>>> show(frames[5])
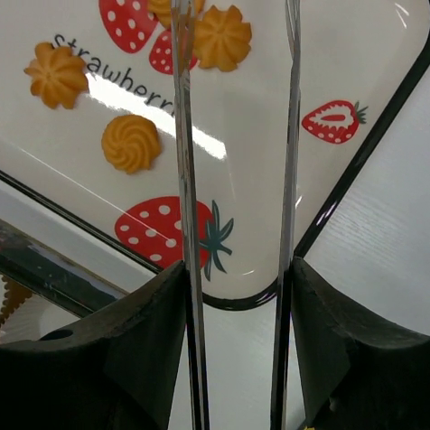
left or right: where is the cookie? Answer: left
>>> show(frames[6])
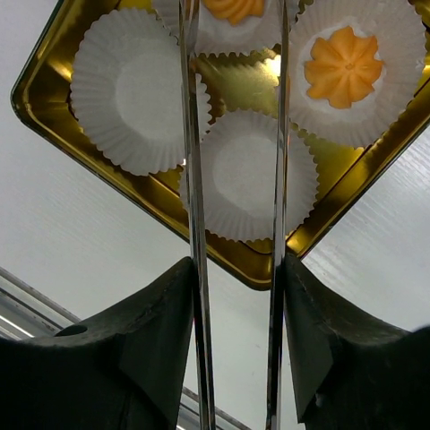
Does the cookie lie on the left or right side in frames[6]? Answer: right
